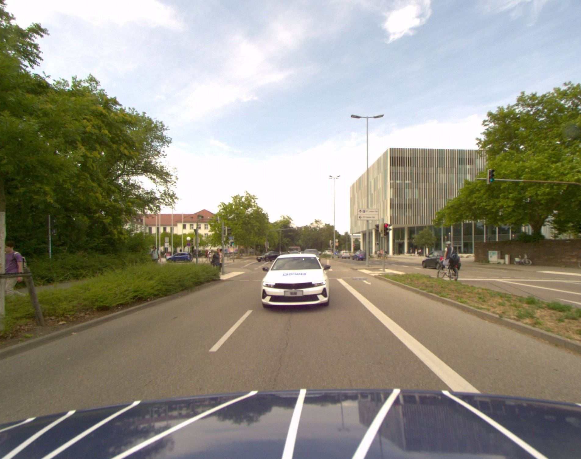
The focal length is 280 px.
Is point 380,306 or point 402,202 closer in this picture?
point 380,306

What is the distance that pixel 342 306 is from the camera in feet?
25.5

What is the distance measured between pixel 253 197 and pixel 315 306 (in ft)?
154

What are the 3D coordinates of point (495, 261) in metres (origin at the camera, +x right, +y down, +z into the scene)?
(21.64, 3.44, 27.88)

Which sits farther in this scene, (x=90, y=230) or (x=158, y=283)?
(x=90, y=230)

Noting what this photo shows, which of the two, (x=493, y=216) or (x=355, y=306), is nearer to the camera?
(x=355, y=306)

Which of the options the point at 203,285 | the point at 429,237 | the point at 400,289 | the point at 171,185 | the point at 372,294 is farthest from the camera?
the point at 429,237

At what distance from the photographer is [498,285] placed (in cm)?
1139

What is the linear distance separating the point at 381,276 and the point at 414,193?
209 feet

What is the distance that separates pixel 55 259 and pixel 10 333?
413 inches

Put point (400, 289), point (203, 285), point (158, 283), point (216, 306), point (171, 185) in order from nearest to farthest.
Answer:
point (216, 306)
point (158, 283)
point (400, 289)
point (203, 285)
point (171, 185)

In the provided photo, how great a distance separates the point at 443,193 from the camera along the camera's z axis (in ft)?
235

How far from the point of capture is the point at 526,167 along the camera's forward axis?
66.7 feet

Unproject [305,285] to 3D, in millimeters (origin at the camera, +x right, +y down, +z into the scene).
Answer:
(405, 1467, 7085)

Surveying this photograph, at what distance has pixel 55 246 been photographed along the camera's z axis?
549 inches

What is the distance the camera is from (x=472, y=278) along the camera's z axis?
14.4 m

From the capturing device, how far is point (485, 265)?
2620 cm

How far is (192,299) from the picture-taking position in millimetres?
9928

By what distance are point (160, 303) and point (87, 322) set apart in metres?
2.40

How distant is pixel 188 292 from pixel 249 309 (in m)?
4.04

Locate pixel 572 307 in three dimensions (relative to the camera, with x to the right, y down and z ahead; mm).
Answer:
(7693, 2129, 7003)

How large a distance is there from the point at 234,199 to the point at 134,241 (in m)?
30.7

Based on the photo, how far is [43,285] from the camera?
11.9m
